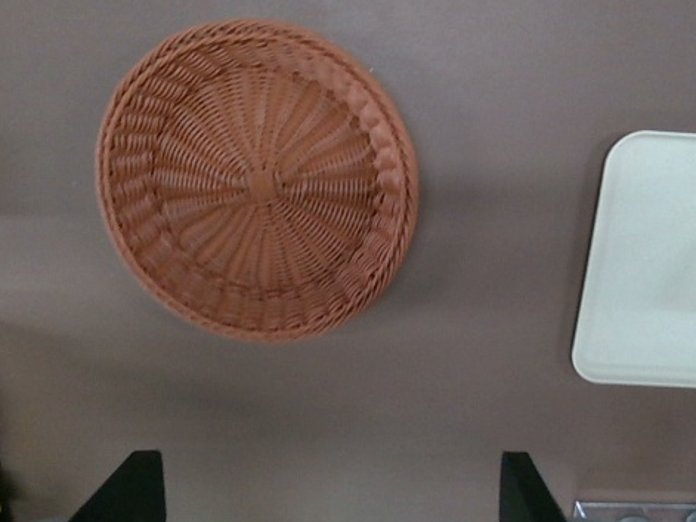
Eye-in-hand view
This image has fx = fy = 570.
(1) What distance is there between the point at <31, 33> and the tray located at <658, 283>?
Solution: 65.7 cm
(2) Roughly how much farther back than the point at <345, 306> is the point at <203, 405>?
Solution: 10.4 cm
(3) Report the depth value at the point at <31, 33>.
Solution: 55.6 cm
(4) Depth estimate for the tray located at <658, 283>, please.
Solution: 56.9 cm
